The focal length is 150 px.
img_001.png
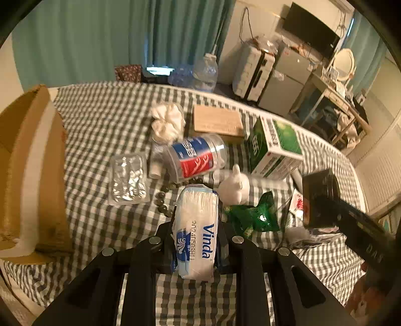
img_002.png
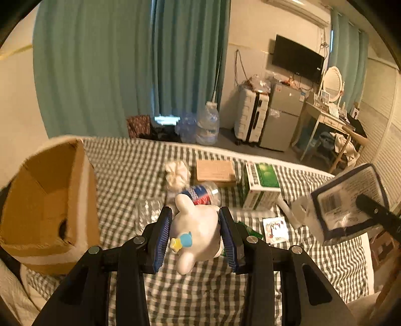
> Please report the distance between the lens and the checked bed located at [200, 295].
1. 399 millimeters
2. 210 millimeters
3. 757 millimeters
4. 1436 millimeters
2
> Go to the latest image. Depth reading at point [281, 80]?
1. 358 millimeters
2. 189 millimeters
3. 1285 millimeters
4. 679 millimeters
3
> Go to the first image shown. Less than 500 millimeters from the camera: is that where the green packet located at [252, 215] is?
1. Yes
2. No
1
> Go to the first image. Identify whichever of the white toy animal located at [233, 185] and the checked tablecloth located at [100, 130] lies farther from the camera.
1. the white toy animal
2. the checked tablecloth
2
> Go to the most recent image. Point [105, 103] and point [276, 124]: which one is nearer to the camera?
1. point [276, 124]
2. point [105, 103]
2
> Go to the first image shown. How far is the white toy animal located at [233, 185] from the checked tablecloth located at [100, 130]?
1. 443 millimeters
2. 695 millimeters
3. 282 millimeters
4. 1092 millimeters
3
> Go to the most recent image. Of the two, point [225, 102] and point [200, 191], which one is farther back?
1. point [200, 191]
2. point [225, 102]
2
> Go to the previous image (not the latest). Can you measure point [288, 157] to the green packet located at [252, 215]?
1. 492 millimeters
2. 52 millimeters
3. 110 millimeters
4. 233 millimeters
3
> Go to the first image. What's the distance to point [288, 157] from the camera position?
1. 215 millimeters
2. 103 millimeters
1
